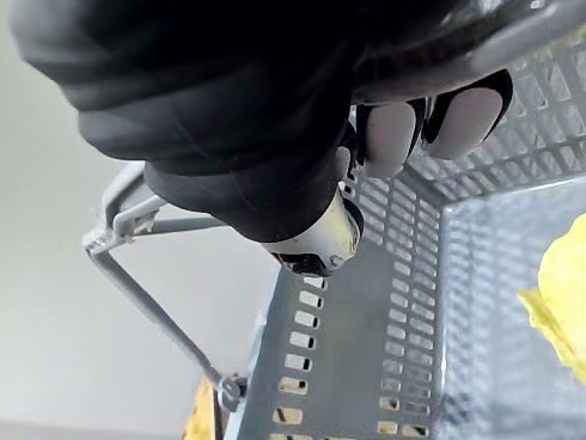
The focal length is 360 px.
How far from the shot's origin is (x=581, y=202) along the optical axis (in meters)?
0.27

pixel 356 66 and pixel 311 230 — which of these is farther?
pixel 311 230

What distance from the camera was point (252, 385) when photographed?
0.21m

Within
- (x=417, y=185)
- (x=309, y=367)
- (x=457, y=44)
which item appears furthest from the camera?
(x=417, y=185)

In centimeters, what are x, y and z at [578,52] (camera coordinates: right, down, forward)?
(16.3, -9.6, 19.4)

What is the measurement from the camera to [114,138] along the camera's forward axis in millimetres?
63

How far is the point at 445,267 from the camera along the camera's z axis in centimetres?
32.7

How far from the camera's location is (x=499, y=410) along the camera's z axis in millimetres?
260

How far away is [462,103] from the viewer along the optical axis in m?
0.09

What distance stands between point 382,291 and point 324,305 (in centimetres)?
6.8

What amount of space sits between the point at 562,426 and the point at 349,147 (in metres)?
0.26

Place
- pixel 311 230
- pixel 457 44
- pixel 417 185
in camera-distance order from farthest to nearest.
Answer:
pixel 417 185 > pixel 311 230 > pixel 457 44

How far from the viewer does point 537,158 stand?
10.99 inches

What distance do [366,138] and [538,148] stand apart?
24.4cm

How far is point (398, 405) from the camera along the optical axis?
11.00 inches

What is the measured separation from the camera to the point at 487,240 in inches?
12.29

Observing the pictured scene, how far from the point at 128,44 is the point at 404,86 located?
0.05 meters

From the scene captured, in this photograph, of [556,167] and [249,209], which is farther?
[556,167]

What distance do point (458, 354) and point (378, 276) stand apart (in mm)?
95

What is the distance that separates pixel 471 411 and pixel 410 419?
0.05 meters

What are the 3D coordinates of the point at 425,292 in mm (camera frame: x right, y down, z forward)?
(117, 63, 316)

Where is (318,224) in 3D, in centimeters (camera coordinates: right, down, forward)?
(0.7, 0.1, 9.2)
